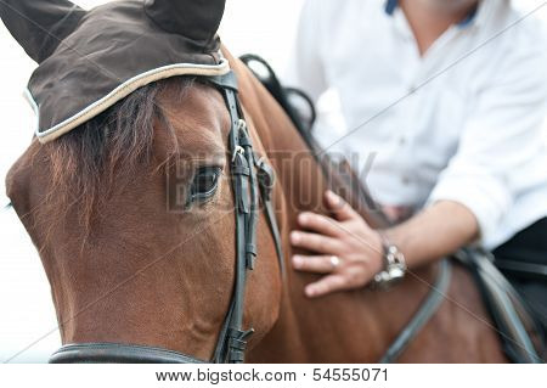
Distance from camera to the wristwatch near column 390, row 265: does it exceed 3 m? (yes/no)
No
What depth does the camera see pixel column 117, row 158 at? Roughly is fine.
Somewhere near 91 cm.
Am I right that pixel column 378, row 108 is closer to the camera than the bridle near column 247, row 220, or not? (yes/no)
No
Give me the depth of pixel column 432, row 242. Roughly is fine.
121 cm or so.
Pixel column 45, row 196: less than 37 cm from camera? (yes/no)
No
